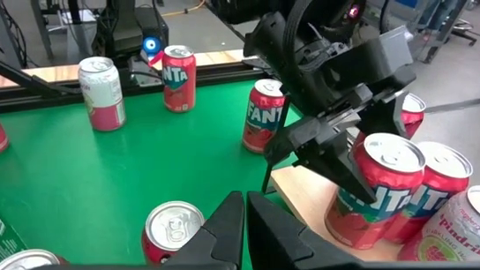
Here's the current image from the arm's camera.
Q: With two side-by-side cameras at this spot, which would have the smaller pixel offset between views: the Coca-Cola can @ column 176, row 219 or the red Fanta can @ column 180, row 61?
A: The red Fanta can.
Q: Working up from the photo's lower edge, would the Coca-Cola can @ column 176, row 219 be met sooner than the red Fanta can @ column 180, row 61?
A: Yes.
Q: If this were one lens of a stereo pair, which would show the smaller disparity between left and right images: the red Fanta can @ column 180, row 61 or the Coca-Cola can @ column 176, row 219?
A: The red Fanta can.
